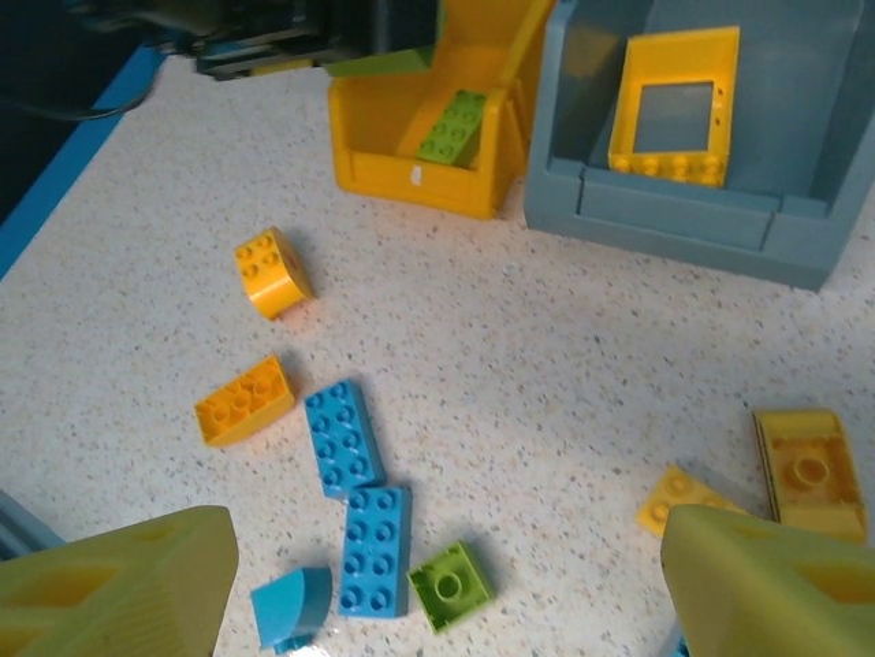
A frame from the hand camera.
[request] If I want the fingers aimed exactly at the grey bin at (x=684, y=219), how do I shift them without going forward? A rough figure will do. Say it as you would aloud.
[reply] Right by one hundred twenty millimetres, then up by six millimetres
[request] Distance of the small green brick at (x=451, y=586) from the gripper fingertips? A rough figure will do. Say it as you would aloud.
[reply] One hundred ninety-two millimetres
[request] Give the lateral move that would center the gripper on the orange brick at (x=246, y=400). A rough figure will do. Say it as you would aloud.
[reply] Left by one hundred twenty-six millimetres
[request] Moving forward 300 millimetres along where it's aimed, does the hand stay short of the grey bin? Answer yes or no.
[reply] No
[request] Depth of the orange brick at (x=246, y=400) from the viewer? A rough figure will do. Say it as you would aloud.
[reply] Three hundred forty-three millimetres
